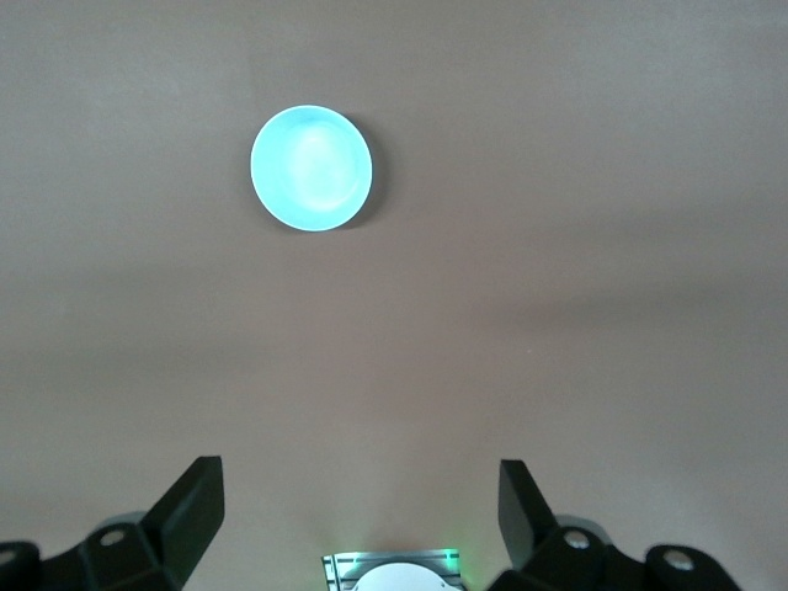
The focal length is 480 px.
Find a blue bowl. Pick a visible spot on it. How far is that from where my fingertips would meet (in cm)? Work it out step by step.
Where the fingertips would meet: pixel (365, 470), depth ≈ 16.4 cm
Blue bowl: pixel (313, 169), depth ≈ 50.4 cm
Ahead = object depth − fingertip depth = 50.4 − 16.4 = 34.0 cm
Right of the fingertips ≈ -7.8 cm
Down from the fingertips ≈ -19.5 cm
Distance = √(ahead² + right² + down²) = √(34.0² + (-7.8)² + (-19.5)²) = 40.0 cm
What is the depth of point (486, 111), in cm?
48.3
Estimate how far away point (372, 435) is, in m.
0.616
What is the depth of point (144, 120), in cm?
49.5
